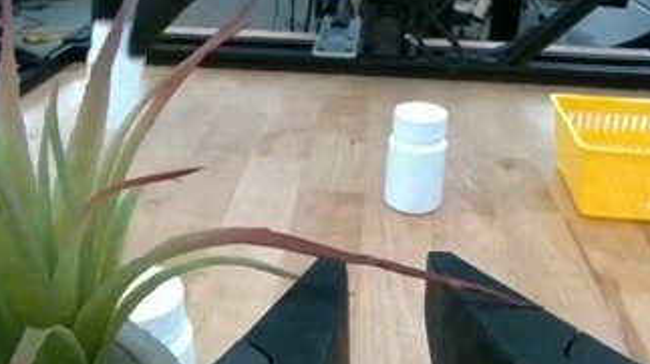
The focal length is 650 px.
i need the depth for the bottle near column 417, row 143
43.9 centimetres
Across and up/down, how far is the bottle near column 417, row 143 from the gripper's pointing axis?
5.3 centimetres to the right, 8.4 centimetres down
